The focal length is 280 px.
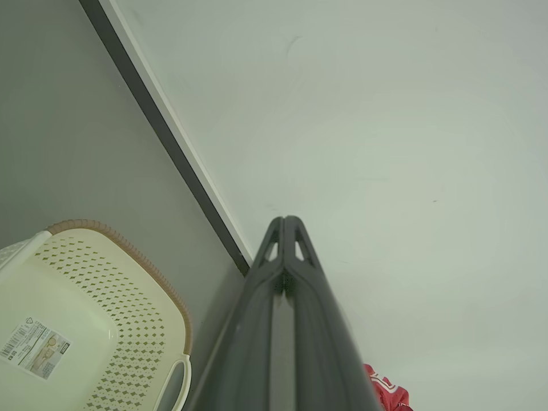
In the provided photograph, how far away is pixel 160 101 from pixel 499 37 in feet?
2.061

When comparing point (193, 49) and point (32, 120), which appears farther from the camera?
point (193, 49)

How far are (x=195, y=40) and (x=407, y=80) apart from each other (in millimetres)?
387

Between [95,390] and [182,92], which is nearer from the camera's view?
[95,390]

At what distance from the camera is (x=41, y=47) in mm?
421

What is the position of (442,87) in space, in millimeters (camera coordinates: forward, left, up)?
(474, -296, 207)

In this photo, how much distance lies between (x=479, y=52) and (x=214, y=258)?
723 mm

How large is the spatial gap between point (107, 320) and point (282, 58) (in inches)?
20.90

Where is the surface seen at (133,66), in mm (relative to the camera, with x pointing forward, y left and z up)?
(544, 278, 275)

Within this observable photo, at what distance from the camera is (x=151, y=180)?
0.617 metres

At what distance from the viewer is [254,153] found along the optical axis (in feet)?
2.187

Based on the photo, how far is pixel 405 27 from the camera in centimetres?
42.9

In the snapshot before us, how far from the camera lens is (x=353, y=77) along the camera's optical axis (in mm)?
500

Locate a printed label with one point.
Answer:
(33, 347)

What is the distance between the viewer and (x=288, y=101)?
1.825 ft

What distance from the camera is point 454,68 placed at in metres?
0.456

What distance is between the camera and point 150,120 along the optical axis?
2.071 ft

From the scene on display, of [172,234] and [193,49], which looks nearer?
[193,49]
